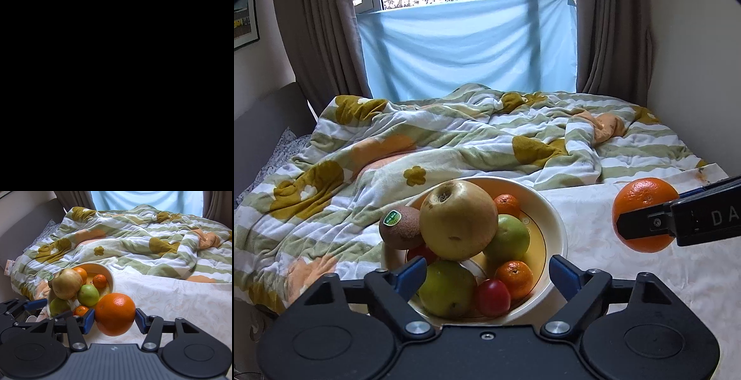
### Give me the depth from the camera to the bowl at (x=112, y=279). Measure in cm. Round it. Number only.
29

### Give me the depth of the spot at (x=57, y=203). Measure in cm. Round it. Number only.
115

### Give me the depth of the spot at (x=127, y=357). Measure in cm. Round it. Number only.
5

